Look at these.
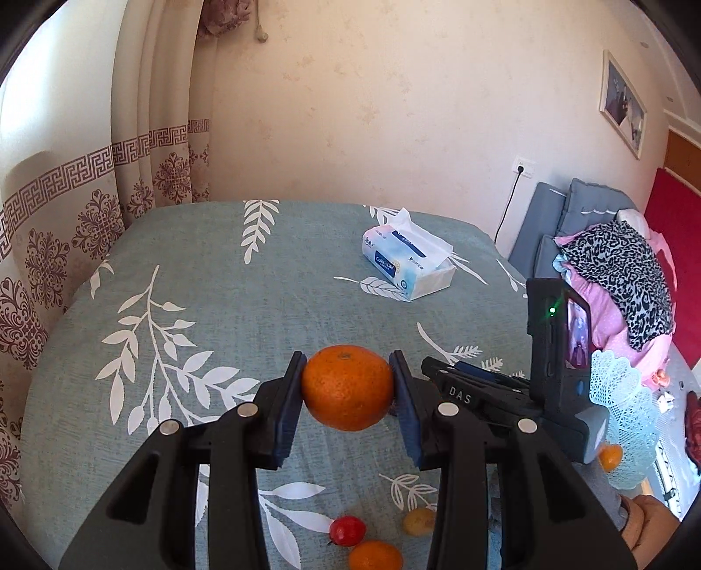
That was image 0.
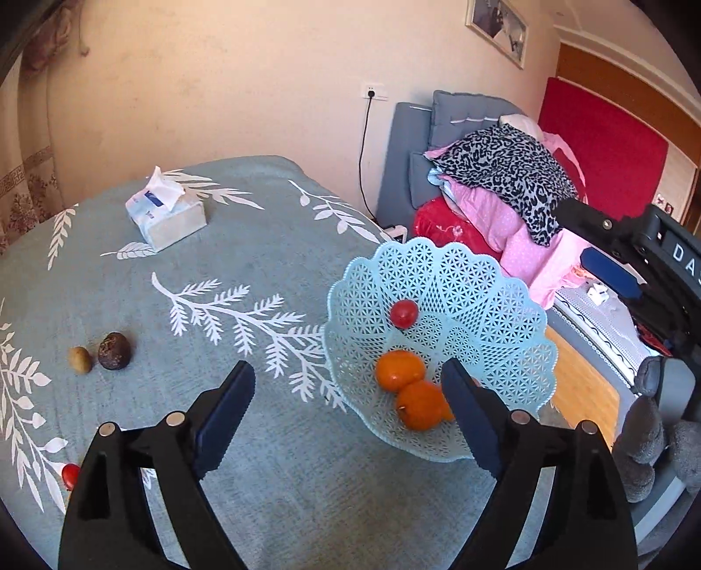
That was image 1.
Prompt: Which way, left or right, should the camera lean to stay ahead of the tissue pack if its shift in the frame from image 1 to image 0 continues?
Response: Right

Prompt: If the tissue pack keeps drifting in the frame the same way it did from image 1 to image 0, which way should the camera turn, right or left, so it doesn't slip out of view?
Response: Right

